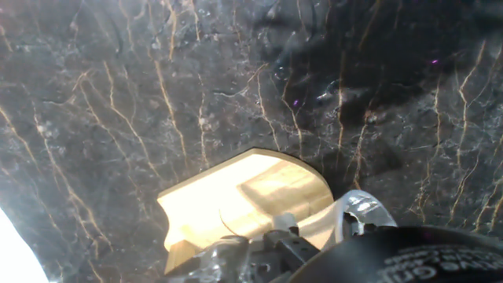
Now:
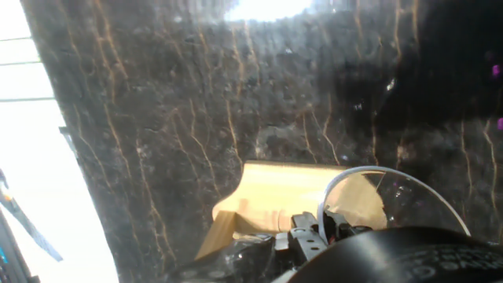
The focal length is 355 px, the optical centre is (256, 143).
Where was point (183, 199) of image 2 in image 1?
[111, 181]
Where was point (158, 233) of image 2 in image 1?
[84, 220]
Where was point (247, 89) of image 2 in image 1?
[183, 46]
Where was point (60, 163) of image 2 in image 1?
out of view
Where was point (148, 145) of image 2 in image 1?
[53, 122]
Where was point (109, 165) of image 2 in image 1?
[2, 149]
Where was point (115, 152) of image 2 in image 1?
[7, 133]
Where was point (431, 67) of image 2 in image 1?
[413, 16]
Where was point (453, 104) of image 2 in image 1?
[431, 61]
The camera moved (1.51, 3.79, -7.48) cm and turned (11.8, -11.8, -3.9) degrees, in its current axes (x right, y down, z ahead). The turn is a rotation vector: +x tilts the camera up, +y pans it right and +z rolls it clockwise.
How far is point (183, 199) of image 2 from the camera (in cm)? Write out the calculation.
Match in image 1: (111, 181)
Lens distortion: small
Without the rotation = (111, 181) rotated by (-11.8, 11.8, 3.9) degrees = (182, 246)
Disparity in y = 246 − 199 = 47 px
Pixels from centre = 246 − 143 = 103 px
Depth = (focal length × move down − pixels from centre × move ahead) ÷ disparity = (355 × 3.79 − 103 × (-7.48)) ÷ 47 = (1345.45 − (-770.44)) ÷ 47 = 2115.89 ÷ 47 = 45.0 cm
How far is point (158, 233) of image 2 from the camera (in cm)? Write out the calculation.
Match in image 1: (84, 220)
Lens distortion: small
Without the rotation = (84, 220) rotated by (-11.8, 11.8, 3.9) degrees = (153, 282)
Disparity in y = 282 − 233 = 49 px
Pixels from centre = 282 − 143 = 139 px
Depth = (focal length × move down − pixels from centre × move ahead) ÷ disparity = (355 × 3.79 − 139 × (-7.48)) ÷ 49 = (1345.45 − (-1039.72)) ÷ 49 = 2385.17 ÷ 49 = 48.7 cm
